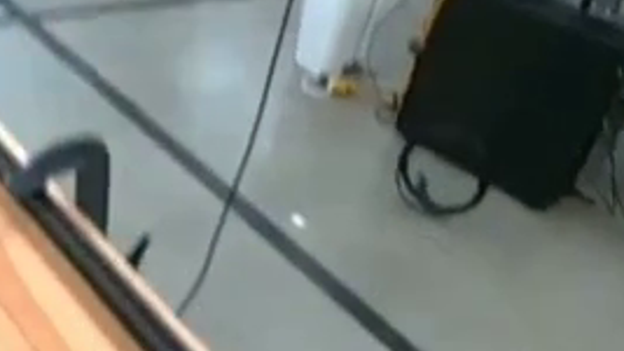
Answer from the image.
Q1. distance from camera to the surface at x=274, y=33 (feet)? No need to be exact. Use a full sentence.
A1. From the lens, the surface at x=274, y=33 is about 11 feet away.

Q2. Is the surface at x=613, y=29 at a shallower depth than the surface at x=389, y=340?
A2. No

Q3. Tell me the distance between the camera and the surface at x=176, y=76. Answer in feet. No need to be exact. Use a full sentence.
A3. The z-distance from the camera to the surface at x=176, y=76 is 9 feet.

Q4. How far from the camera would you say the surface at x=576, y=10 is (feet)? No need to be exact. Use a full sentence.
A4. Seen from the camera, the surface at x=576, y=10 lies at a depth of 8 feet.

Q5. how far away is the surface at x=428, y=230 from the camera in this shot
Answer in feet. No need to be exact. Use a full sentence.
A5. The camera is separated from the surface at x=428, y=230 by 8 feet.

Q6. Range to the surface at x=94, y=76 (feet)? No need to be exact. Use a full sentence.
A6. From the lens, the surface at x=94, y=76 is about 9 feet away.

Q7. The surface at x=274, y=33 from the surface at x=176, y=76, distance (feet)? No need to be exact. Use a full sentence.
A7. Measured in 3D, the distance from the surface at x=274, y=33 to the surface at x=176, y=76 is 2 feet.

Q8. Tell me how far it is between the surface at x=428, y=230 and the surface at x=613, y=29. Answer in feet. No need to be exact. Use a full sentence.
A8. distance from the surface at x=428, y=230 to the surface at x=613, y=29 is roughly 3 feet

